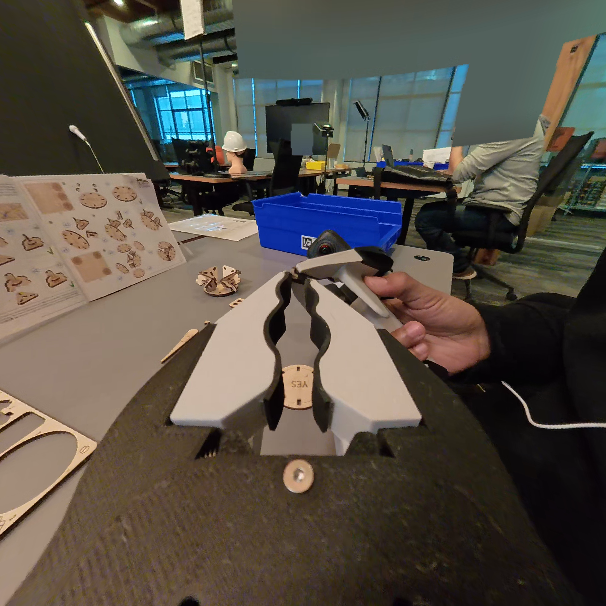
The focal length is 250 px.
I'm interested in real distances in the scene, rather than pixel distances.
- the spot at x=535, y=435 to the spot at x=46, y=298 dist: 0.519 m.
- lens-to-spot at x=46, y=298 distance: 0.320 m.
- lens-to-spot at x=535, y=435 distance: 0.183 m.
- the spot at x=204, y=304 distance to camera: 0.370 m.
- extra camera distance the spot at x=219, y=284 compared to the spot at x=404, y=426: 0.352 m.
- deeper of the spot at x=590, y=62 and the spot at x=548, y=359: The spot at x=590, y=62.
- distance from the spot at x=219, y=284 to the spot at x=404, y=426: 0.392 m.
